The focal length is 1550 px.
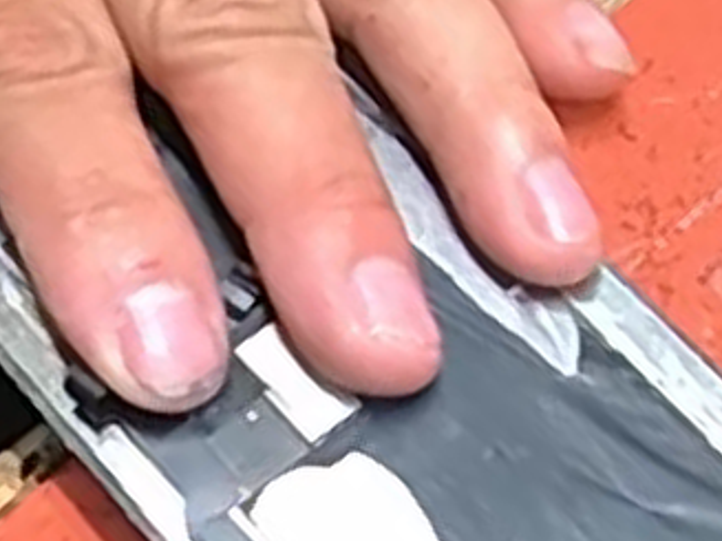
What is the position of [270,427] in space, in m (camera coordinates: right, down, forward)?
(-0.010, 0.019, 0.184)

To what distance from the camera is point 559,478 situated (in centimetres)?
18.2

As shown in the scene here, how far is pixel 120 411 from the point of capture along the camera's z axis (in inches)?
7.10

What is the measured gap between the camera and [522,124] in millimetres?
194

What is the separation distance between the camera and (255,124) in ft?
0.618

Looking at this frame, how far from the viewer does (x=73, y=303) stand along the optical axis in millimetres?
181

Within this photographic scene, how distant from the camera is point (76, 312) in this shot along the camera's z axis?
0.180 m

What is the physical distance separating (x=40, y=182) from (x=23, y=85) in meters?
0.013

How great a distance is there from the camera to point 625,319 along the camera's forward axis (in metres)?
0.194

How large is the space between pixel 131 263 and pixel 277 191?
1.9 centimetres

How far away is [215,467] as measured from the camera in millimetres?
181

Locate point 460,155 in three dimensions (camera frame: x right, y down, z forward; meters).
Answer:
(0.013, -0.014, 0.195)

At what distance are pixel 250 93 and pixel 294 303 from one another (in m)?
0.026

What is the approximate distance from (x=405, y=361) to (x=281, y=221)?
2.2 centimetres

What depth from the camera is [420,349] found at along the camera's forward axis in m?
0.180

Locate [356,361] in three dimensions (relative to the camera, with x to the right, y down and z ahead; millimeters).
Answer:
(0, 11, 180)

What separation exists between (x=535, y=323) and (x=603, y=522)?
28 millimetres
